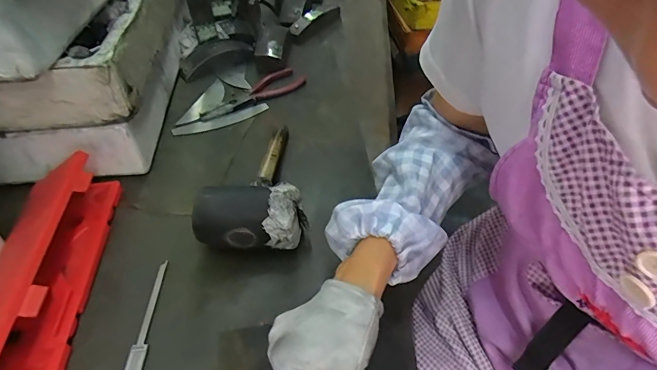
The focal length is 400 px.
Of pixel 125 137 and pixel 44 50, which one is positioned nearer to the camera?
pixel 44 50

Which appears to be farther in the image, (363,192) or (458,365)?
(363,192)

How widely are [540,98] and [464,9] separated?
0.296 ft

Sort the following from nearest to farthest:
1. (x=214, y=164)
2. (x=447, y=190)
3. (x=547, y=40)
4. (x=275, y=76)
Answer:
1. (x=547, y=40)
2. (x=447, y=190)
3. (x=214, y=164)
4. (x=275, y=76)

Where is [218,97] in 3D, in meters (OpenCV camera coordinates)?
(-0.193, -0.154, 0.710)

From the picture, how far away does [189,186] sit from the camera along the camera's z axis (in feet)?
1.800

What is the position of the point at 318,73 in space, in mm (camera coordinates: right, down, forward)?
(-19, -209, 761)

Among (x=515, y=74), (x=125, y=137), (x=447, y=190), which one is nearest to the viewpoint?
(x=515, y=74)

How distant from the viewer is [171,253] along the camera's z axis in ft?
1.561

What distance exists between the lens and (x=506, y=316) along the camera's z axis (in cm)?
42.0

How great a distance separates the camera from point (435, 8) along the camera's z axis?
122.7cm

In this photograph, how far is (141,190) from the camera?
540 mm

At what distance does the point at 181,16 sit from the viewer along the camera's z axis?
2.637 ft

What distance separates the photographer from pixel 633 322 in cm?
24.2

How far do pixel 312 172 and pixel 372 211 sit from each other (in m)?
0.247

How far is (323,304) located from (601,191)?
0.195 meters

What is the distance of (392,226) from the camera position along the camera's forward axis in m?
0.337

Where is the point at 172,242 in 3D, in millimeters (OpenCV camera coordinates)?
(-188, 70, 486)

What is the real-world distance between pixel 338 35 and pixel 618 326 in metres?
0.776

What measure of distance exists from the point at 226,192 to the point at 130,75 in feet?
0.625

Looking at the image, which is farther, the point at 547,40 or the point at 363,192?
the point at 363,192

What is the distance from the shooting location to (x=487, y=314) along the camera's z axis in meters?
0.436

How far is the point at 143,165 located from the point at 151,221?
0.094 metres
